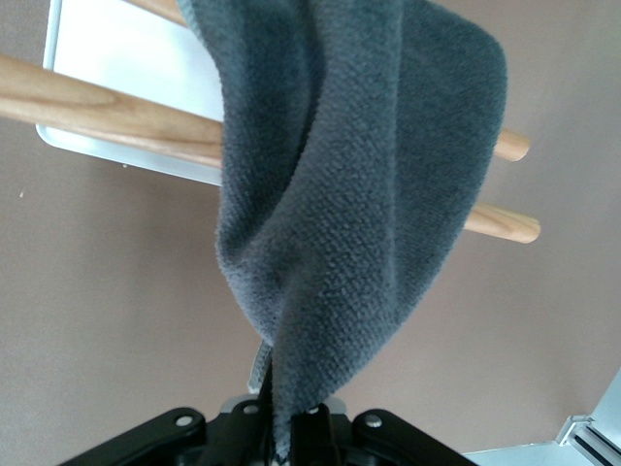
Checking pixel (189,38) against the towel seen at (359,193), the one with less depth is the towel seen at (359,193).
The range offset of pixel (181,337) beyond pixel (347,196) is 17.5 cm.
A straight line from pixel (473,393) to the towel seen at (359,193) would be 44.0 cm long.
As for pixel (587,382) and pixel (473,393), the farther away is pixel (587,382).
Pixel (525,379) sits 48.7 cm from the camera.
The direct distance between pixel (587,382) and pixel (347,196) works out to 64.8 cm.
